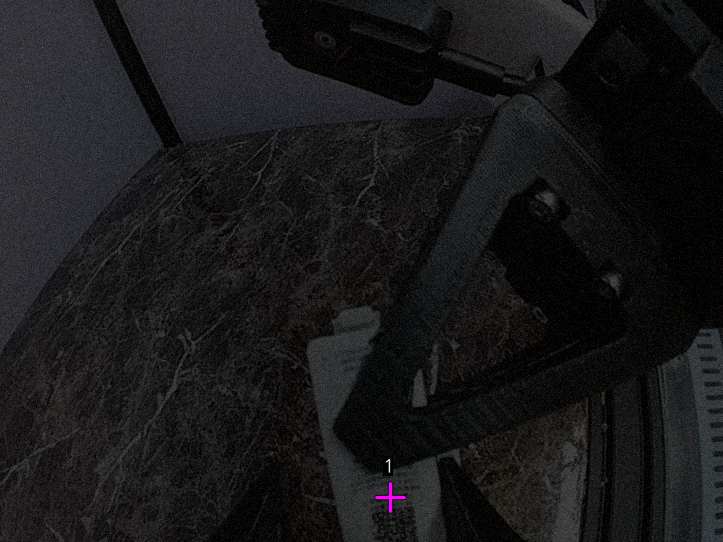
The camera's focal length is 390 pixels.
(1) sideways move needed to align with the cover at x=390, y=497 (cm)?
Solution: right 0.6 centimetres
